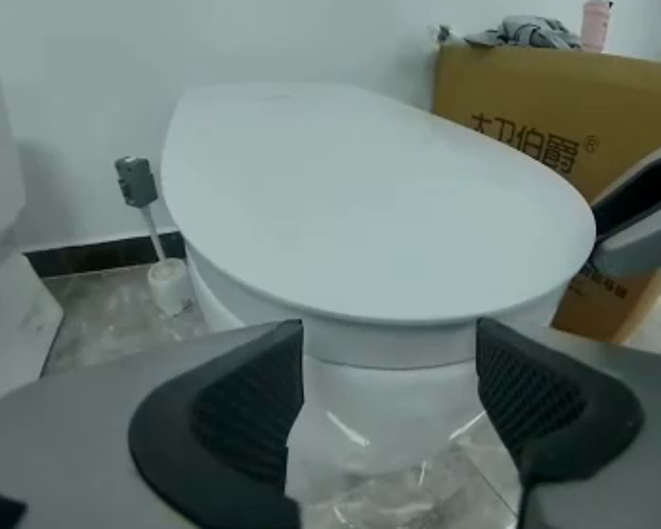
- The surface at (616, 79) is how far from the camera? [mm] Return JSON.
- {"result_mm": 297}
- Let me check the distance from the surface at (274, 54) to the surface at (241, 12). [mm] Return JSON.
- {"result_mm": 140}
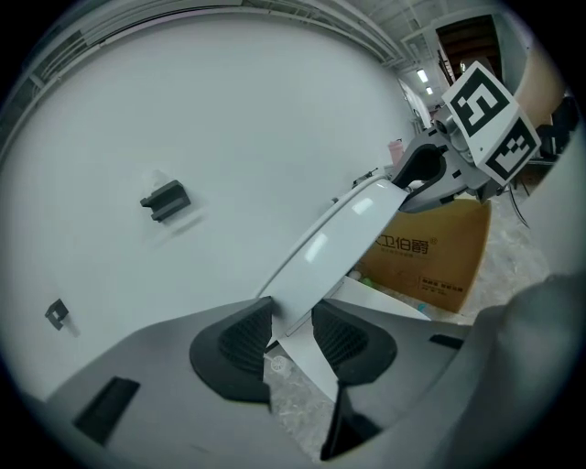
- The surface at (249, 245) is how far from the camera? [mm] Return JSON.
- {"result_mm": 683}
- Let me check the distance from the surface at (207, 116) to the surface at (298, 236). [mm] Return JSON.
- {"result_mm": 813}
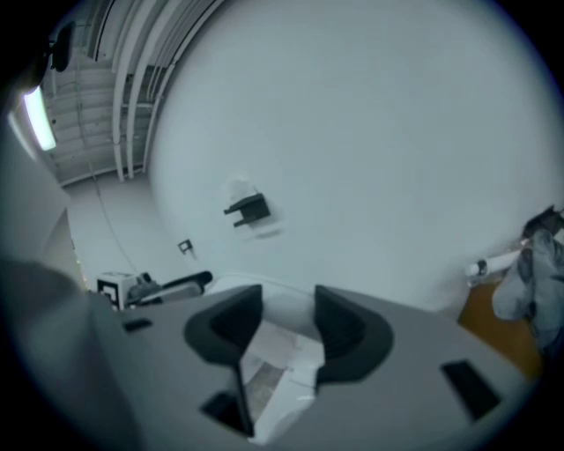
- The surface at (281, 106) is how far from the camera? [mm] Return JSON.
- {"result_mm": 375}
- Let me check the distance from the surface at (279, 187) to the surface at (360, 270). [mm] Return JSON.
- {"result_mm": 434}
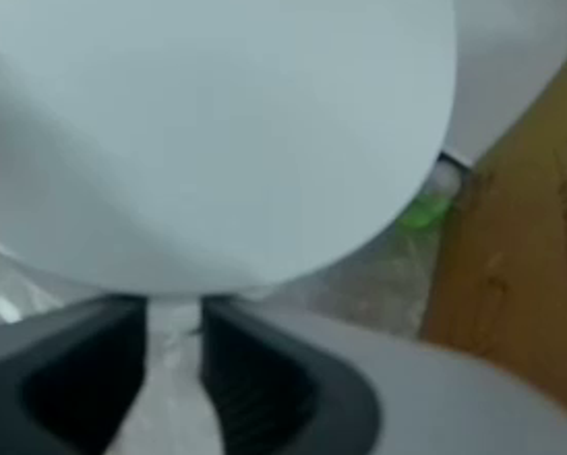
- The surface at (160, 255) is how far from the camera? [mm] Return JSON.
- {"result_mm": 113}
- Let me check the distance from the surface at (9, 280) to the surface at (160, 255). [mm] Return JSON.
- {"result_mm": 558}
